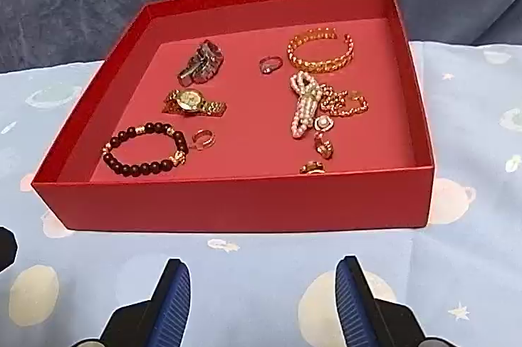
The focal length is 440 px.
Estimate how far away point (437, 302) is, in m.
0.199
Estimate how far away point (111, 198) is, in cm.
24.6
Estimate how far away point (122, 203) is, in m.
0.247
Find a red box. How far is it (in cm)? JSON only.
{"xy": [242, 184], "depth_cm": 22.0}
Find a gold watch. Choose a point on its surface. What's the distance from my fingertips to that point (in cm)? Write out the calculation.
Where the fingertips would meet: at (264, 273), depth ≈ 12.9 cm
Gold watch: at (182, 101), depth ≈ 33.9 cm
Ahead = object depth − fingertip depth = 33.9 − 12.9 = 21.0 cm
Right of the fingertips ≈ -6.2 cm
Down from the fingertips ≈ -7.7 cm
Distance = √(ahead² + right² + down²) = √(21.0² + (-6.2)² + (-7.7)²) = 23.2 cm
